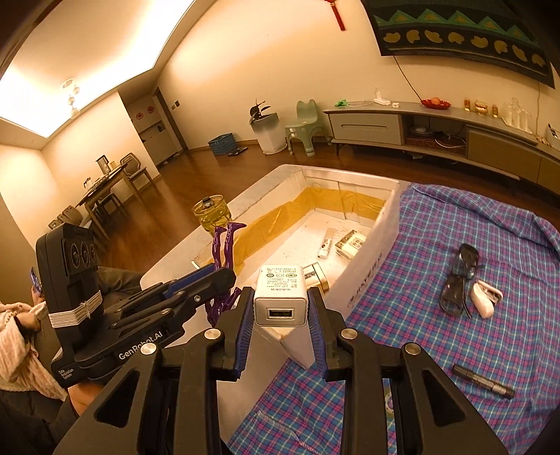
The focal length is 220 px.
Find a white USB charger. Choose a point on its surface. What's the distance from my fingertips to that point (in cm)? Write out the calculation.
Where the fingertips would meet: pixel (281, 296), depth: about 12.9 cm
White USB charger: pixel (281, 296), depth: about 10.5 cm
Forward = object depth - fingertip depth = 10.5 - 12.9 = -2.4 cm
Right of the fingertips: about 0.0 cm
Down from the fingertips: about -0.7 cm
Total distance = sqrt(forward^2 + right^2 + down^2) = sqrt((-2.4)^2 + 0.0^2 + (-0.7)^2) = 2.5 cm
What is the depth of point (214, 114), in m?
3.147
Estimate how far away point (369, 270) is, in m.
0.285
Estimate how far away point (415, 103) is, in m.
1.172
